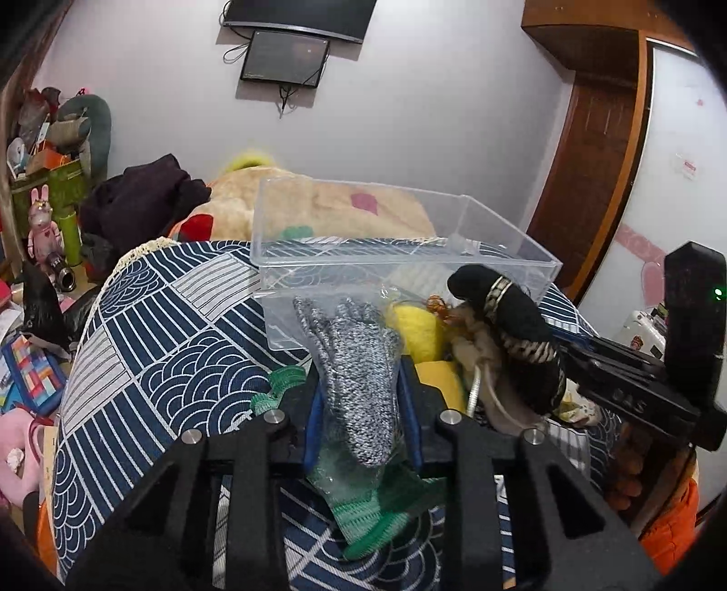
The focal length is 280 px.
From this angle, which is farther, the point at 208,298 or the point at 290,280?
the point at 208,298

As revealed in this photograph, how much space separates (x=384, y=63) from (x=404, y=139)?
19.48 inches

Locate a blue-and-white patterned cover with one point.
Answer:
(150, 345)

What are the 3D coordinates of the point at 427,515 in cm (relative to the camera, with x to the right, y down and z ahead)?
(3.3, 11.4, 10.8)

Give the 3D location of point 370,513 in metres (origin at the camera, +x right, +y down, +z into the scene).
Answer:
(0.002, 0.084, 0.084)

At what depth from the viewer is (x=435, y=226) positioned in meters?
0.345

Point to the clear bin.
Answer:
(404, 254)

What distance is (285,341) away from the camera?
178 mm

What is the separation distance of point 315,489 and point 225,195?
70.7 cm

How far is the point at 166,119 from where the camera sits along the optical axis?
96.4 cm

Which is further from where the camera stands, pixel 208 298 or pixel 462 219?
pixel 462 219

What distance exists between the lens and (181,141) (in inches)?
42.55

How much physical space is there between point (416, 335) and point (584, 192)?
2290 mm

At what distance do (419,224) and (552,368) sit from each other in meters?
0.268

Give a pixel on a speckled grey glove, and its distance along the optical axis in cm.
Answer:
(355, 363), 10.8 cm

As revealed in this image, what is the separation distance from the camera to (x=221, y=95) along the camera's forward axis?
101.8 cm

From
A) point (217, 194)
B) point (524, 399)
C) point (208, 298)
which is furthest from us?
point (217, 194)

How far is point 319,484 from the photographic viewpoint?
0.089 metres

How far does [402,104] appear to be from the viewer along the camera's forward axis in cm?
133.7

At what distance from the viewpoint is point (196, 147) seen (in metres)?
1.133
